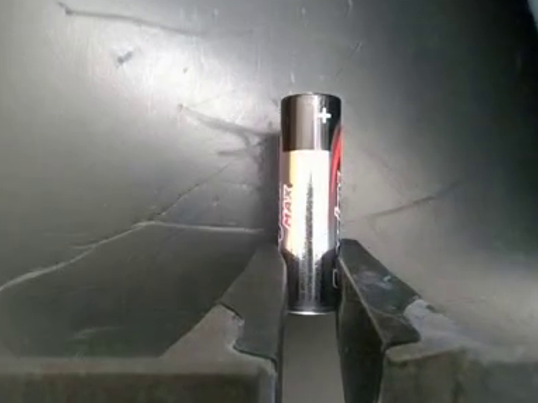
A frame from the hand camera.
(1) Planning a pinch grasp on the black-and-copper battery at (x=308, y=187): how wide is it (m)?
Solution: 0.014
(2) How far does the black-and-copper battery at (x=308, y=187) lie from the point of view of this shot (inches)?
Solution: 4.2
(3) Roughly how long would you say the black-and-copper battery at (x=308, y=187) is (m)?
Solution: 0.052
